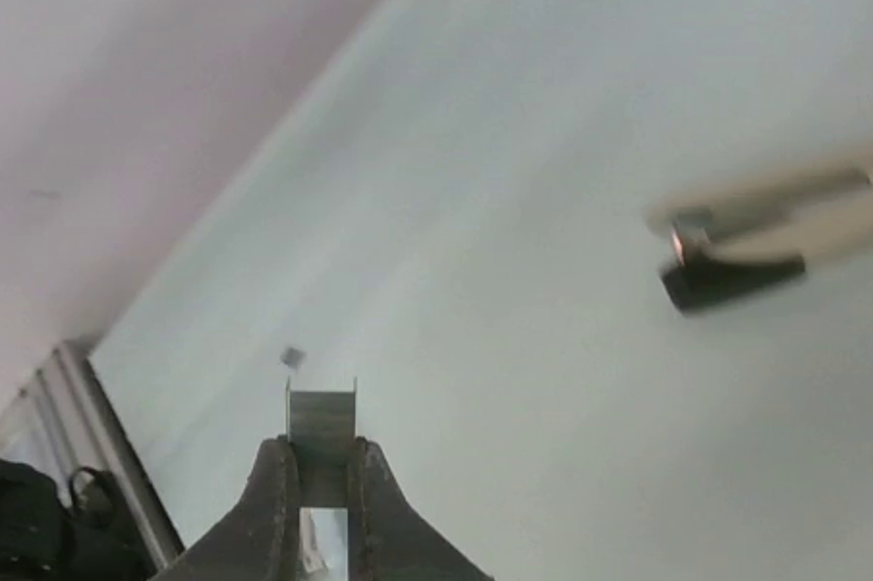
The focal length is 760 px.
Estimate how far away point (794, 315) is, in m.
0.381
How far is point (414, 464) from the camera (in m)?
0.481
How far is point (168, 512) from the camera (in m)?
0.605
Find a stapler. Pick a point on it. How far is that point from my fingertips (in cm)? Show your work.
Where the fingertips would meet: at (329, 454), depth ≈ 14.9 cm
Stapler: at (744, 240), depth ≈ 38.8 cm
Ahead = object depth − fingertip depth = 38.8 − 14.9 = 23.9 cm
Right of the fingertips ≈ 21.3 cm
Down from the fingertips ≈ -8.3 cm
Distance = √(ahead² + right² + down²) = √(23.9² + 21.3² + (-8.3)²) = 33.1 cm
